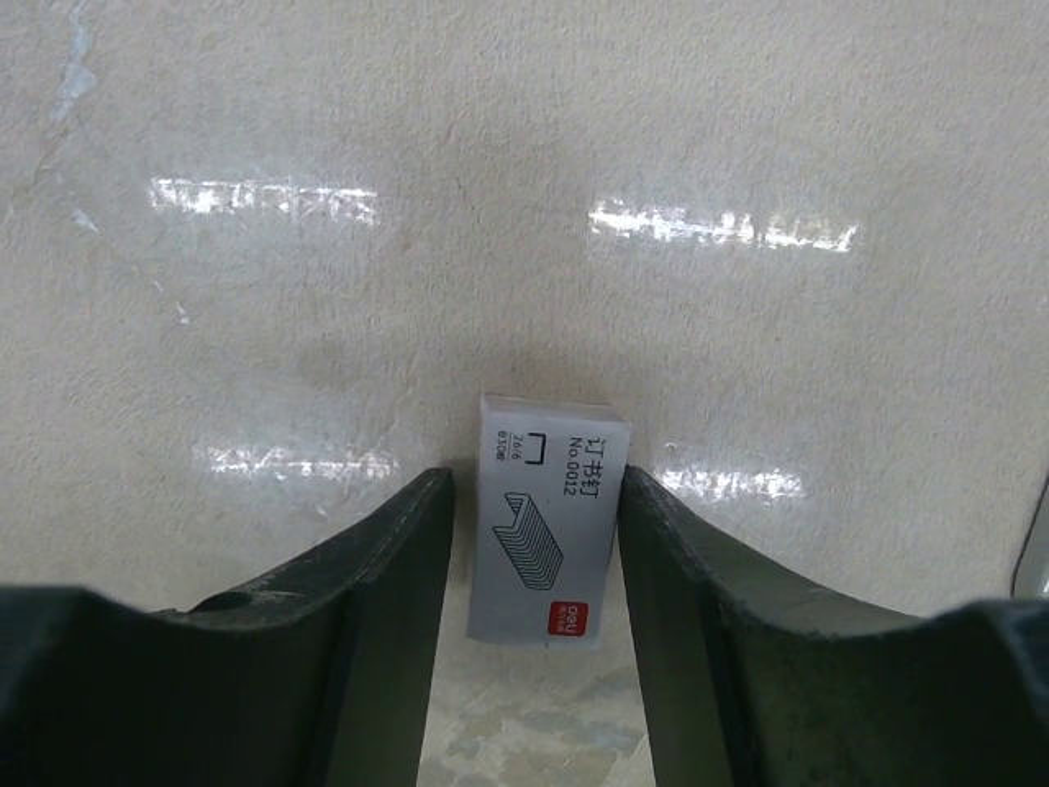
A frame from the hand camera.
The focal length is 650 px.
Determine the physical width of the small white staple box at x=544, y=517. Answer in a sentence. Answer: The real-world width of the small white staple box at x=544, y=517 is close to 2.9 cm.
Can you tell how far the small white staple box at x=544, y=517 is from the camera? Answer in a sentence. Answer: In camera coordinates, the small white staple box at x=544, y=517 has a depth of 13.6 cm.
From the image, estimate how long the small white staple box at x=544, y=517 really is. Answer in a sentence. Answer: Measured along its longest side, the small white staple box at x=544, y=517 is about 5.4 cm.
